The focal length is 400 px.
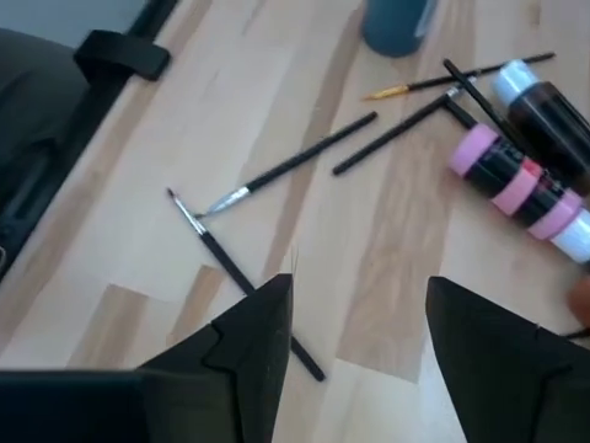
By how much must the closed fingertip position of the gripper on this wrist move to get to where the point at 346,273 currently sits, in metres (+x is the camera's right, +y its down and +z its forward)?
(0.012, 0.012, 0.124)

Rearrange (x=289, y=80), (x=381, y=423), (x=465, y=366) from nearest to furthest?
(x=465, y=366) → (x=381, y=423) → (x=289, y=80)

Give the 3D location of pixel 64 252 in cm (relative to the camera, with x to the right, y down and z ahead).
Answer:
(-13.0, 1.8, 23.4)

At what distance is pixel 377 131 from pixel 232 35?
0.131 m

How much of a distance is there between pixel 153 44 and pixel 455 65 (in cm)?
22.1

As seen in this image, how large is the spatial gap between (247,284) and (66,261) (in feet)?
0.336

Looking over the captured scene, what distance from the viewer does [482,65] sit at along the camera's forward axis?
0.296m

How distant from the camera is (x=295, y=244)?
23.8cm

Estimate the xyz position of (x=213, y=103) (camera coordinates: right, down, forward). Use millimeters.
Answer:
(-55, -80, 275)

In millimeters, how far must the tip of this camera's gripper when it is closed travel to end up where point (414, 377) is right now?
130

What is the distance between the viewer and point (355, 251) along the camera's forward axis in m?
0.237

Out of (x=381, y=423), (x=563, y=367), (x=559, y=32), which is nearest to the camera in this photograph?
(x=563, y=367)

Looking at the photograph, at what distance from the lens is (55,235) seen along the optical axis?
23.8cm

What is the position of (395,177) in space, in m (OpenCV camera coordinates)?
(0.066, -0.028, 0.256)

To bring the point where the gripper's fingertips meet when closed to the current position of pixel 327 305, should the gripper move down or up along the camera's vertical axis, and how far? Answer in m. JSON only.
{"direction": "down", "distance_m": 0.029}

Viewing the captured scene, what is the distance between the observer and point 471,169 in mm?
235

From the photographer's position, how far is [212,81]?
283 millimetres

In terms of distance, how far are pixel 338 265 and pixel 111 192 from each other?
5.67 inches

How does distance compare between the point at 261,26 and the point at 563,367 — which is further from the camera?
the point at 261,26

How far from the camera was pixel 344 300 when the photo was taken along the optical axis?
22.6cm

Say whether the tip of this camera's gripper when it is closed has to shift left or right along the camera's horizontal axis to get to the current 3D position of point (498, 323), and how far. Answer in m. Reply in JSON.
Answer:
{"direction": "right", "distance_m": 0.021}

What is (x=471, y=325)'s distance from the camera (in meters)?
0.078

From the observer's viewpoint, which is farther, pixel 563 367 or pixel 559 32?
pixel 559 32

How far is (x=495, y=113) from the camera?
0.881 ft

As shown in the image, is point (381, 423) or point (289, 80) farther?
point (289, 80)

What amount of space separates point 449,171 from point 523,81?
0.078 m

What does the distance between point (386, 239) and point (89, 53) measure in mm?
237
